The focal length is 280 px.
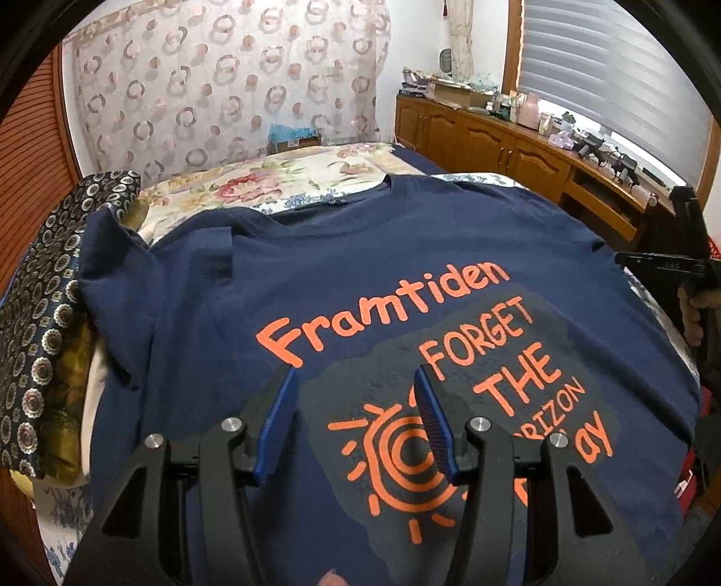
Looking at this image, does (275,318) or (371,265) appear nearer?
(275,318)

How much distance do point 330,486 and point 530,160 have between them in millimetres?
1488

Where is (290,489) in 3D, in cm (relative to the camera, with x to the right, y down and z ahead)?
(-3.0, 8.6, 10.1)

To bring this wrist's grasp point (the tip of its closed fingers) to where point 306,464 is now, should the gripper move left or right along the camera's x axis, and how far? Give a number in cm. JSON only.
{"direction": "left", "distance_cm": 2.3}

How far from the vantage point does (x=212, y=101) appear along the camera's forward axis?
1.258 m

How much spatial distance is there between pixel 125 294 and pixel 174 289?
3.7cm

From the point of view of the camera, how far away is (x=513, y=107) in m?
1.196

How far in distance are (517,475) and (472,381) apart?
0.084m

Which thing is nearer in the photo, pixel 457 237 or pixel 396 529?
pixel 396 529

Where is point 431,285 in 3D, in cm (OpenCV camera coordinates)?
(5.4, -1.0, 19.6)

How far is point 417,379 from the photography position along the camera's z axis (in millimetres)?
114

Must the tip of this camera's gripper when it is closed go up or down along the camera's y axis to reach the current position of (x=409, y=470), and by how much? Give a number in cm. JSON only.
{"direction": "down", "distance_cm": 4.5}

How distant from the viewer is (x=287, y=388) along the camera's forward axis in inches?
4.04

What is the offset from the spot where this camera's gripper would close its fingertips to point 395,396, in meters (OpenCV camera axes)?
(0.020, 0.016, 0.007)

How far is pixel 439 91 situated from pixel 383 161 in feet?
2.847

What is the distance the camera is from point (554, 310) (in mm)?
181

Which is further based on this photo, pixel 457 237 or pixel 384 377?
pixel 457 237

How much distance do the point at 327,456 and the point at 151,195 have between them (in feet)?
4.306

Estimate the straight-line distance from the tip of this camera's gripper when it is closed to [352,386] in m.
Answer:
0.015

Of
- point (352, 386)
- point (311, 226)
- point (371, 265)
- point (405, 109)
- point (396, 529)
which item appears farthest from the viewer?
point (405, 109)

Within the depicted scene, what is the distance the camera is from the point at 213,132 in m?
1.411

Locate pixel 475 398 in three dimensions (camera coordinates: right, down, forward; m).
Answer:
(0.065, 0.054, 0.136)

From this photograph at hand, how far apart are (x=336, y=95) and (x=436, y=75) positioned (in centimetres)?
71.1

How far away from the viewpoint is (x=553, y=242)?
254 mm

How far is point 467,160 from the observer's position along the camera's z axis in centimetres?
142.8

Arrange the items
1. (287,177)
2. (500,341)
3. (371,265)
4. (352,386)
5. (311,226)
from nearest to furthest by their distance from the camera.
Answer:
(352,386) → (500,341) → (371,265) → (311,226) → (287,177)

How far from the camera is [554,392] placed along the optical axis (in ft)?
0.441
